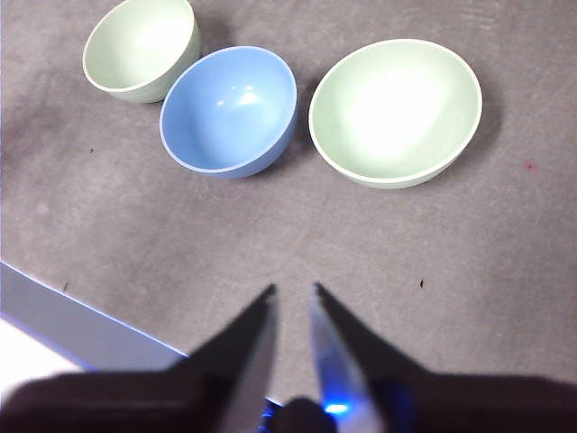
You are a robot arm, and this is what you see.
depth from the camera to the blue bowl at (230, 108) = 17.1 in
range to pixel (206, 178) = 16.7 in
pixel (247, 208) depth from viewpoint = 15.7 in
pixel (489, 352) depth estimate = 11.9 in
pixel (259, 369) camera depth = 3.8 in
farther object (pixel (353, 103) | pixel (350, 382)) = pixel (353, 103)
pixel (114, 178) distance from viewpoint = 17.9 in
